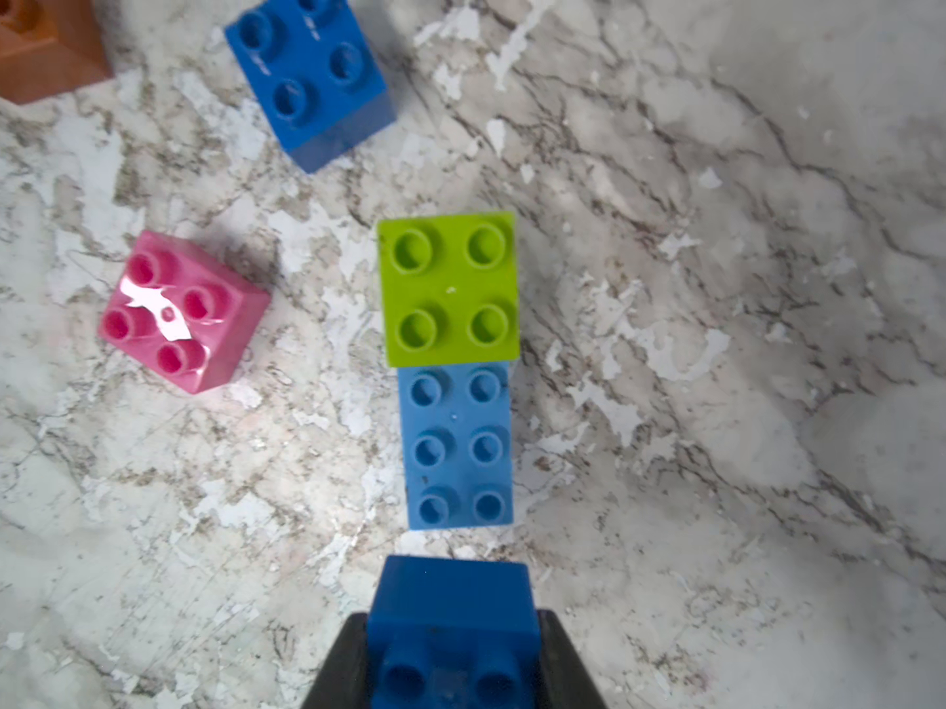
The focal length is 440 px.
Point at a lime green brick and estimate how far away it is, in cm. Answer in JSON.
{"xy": [446, 260], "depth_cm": 10.7}
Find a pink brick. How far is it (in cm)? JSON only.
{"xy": [184, 312], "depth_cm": 11.8}
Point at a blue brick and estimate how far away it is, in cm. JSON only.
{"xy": [298, 44], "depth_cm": 11.2}
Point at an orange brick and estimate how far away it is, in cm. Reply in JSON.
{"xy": [23, 47], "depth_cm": 11.3}
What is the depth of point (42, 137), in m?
0.13
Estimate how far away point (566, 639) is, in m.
0.07
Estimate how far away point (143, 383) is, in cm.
14.5
